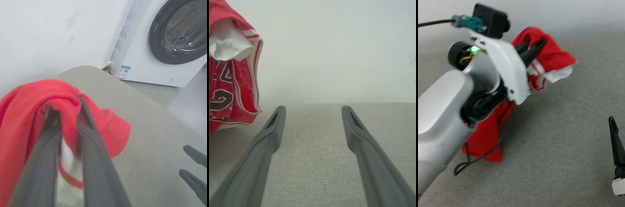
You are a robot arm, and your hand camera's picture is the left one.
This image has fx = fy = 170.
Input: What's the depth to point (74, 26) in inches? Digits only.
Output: 24.7
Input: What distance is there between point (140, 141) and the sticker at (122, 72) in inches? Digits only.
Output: 27.3
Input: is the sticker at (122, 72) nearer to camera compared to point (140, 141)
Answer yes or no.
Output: no
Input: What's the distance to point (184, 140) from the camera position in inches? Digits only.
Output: 21.2
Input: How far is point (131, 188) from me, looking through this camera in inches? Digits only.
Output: 14.1
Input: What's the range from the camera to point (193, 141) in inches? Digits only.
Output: 21.4
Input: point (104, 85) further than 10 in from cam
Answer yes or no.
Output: yes
